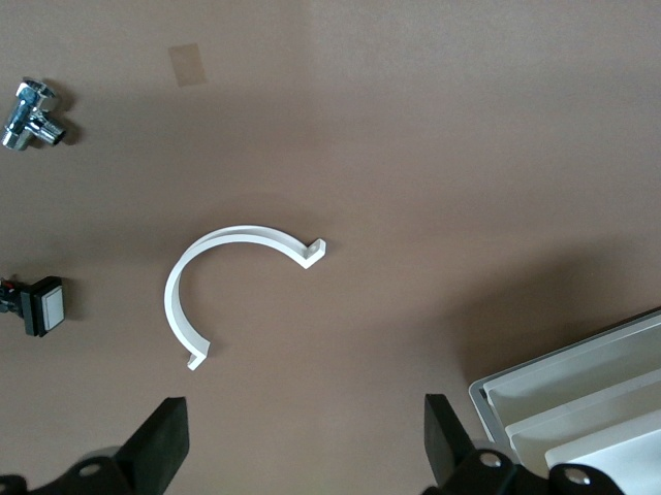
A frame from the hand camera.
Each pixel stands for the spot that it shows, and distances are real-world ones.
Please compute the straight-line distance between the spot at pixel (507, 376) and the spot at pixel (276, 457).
Roughly 31.1 cm.
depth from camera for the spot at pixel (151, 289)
Somewhere near 40.5 cm.
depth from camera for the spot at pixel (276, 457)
52.1 cm or so.
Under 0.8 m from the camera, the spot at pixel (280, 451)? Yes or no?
yes
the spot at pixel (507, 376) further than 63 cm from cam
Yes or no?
no
